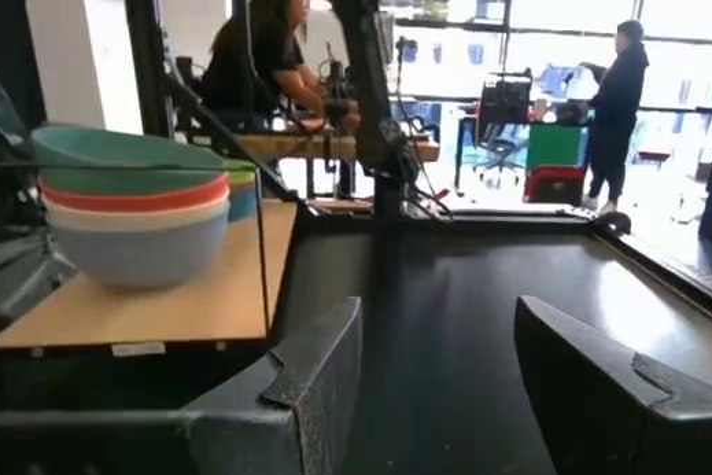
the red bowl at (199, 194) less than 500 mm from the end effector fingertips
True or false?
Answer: true
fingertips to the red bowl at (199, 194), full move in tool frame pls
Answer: left by 200 mm, down by 41 mm and forward by 296 mm
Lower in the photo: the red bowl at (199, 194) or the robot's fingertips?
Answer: the robot's fingertips
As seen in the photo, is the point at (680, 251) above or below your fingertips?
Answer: above
